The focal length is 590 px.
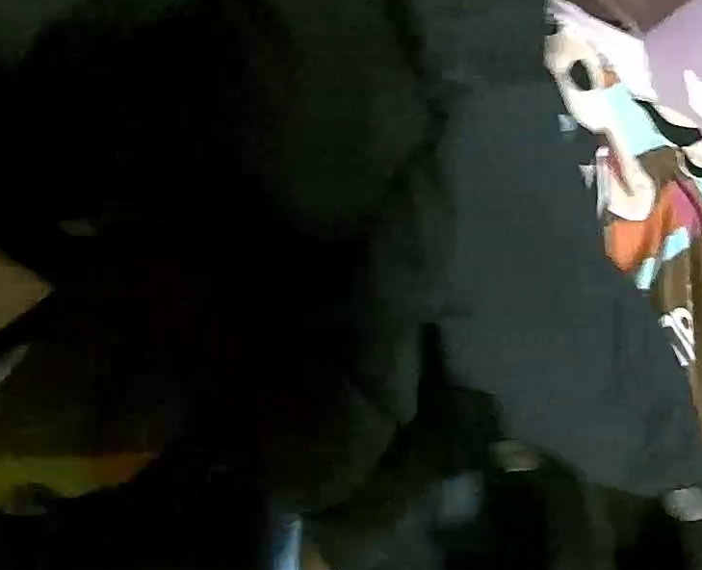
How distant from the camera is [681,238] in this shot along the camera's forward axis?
61.8 centimetres

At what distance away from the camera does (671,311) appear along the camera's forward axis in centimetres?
51.2

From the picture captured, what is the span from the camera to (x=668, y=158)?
0.686m

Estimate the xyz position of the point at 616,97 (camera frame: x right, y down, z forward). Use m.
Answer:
(0.305, -0.204, 0.598)

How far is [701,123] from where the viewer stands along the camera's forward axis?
104.3cm

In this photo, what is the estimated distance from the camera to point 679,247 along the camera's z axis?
602 mm

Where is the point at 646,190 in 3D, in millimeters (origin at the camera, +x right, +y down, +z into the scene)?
(322, -94, 579)

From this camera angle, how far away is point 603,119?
0.507 meters

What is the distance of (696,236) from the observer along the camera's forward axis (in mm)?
666

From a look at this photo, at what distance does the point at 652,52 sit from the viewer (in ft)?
3.564

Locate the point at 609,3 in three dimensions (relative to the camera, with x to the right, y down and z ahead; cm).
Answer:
(47.3, -49.4, 90.5)

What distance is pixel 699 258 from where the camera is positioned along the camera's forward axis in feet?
2.099
